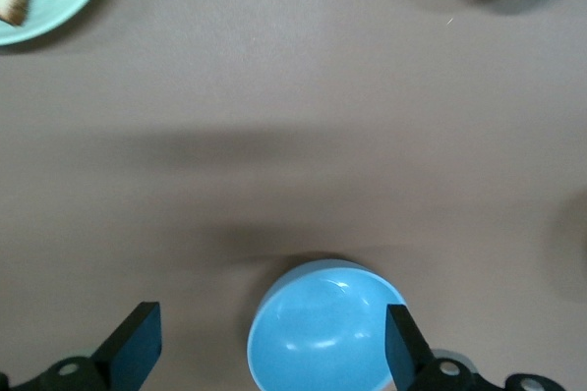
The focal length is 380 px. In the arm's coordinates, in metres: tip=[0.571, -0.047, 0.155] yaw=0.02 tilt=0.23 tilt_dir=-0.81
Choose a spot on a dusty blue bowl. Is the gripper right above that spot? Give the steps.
Dusty blue bowl: at (325, 329)
Going straight down, the gripper lands at: (255, 194)
Error right in the picture ~ 0.057 m
Error up in the picture ~ -0.132 m
Picture right, in the arm's axes = (cos(yaw), sin(yaw)) = (cos(0.02), sin(0.02)) = (1.000, 0.020)
Picture up, in the arm's axes = (-sin(yaw), cos(yaw)) = (-0.020, 1.000)
Move = error right * picture right + error up * picture up = 0.057 * (1.000, 0.020) + (-0.132) * (-0.020, 1.000) = (0.060, -0.131) m
New position = tip + move = (0.571, -0.047) + (0.060, -0.131) = (0.631, -0.178) m
Distance to move = sqrt(0.060**2 + (-0.131)**2) = 0.144 m
Lined up (within 0.02 m)? 0.144 >= 0.02, so no
